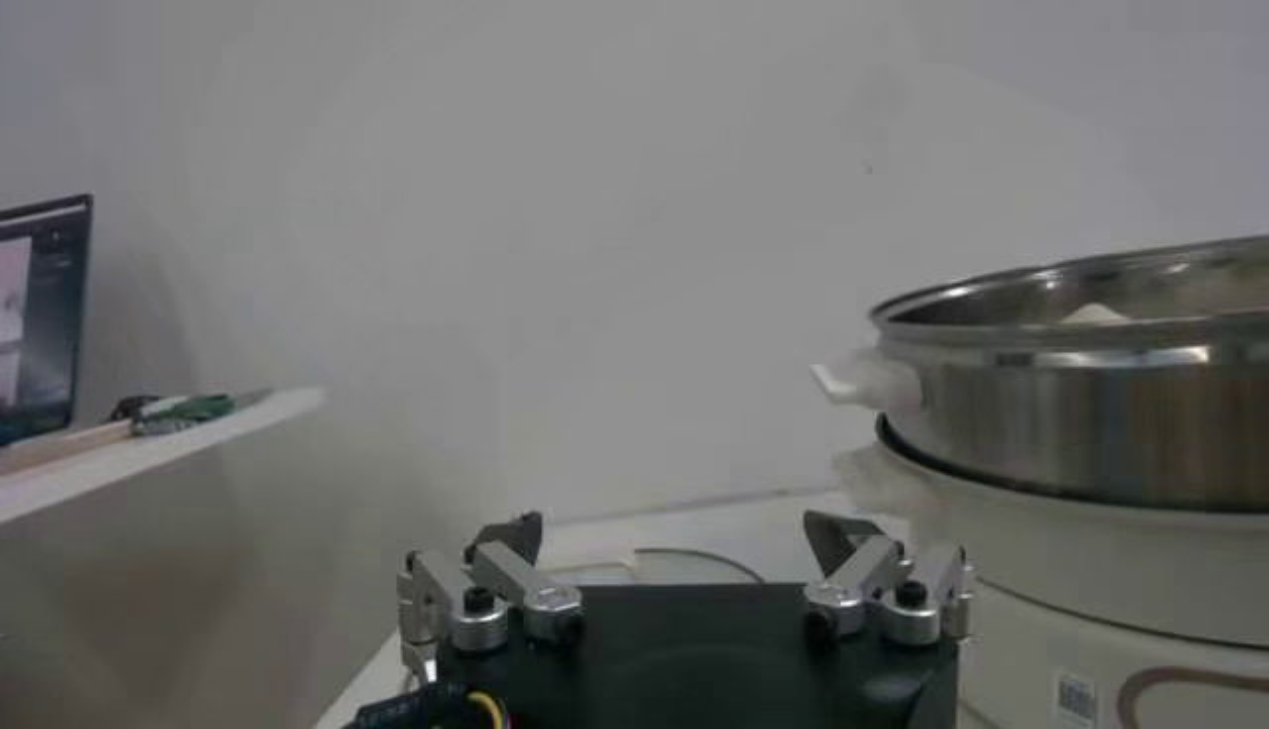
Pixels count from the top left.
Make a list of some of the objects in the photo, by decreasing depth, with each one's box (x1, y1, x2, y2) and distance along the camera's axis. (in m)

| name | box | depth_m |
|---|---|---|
| laptop | [0, 194, 93, 446] | 0.664 |
| white electric steamer pot | [813, 238, 1269, 729] | 0.252 |
| stainless steel steamer basket | [813, 236, 1269, 511] | 0.237 |

